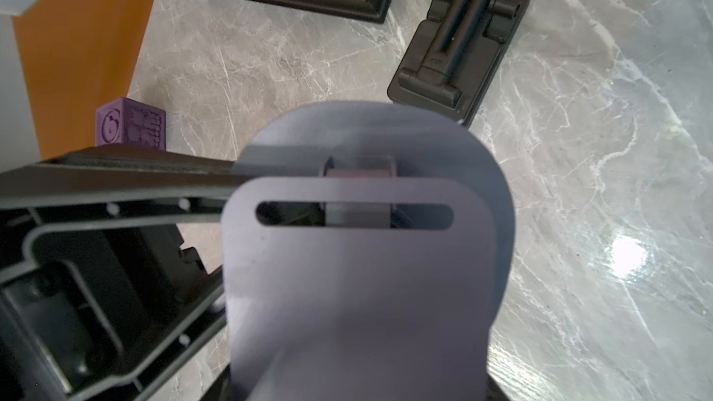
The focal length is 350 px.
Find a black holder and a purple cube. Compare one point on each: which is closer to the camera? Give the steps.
Black holder: pixel (457, 47), depth ≈ 25.9 cm
Purple cube: pixel (130, 120), depth ≈ 41.1 cm
Compare the depths: 25.9 < 41.1
Closer: black holder
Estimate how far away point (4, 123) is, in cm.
10.5
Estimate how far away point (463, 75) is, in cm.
26.4
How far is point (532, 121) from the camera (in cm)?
26.1
